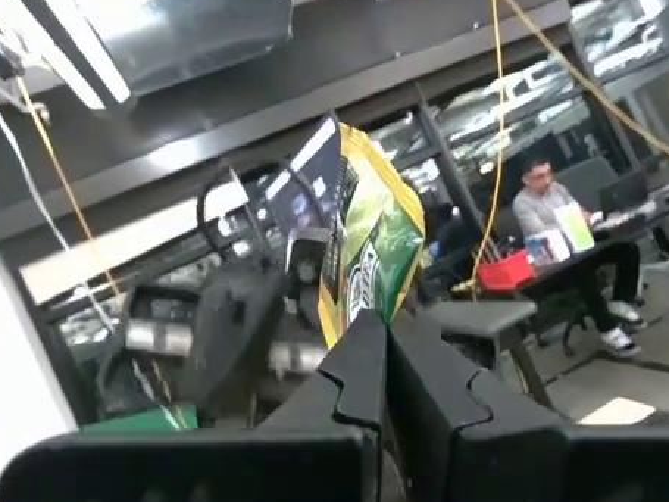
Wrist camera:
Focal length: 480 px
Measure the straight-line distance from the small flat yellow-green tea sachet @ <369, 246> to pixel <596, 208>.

That's roughly 3.6 metres.

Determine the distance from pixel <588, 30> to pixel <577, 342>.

Roughly 2.7 metres in a straight line.

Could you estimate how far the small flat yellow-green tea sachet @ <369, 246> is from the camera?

Maybe 0.1 metres.

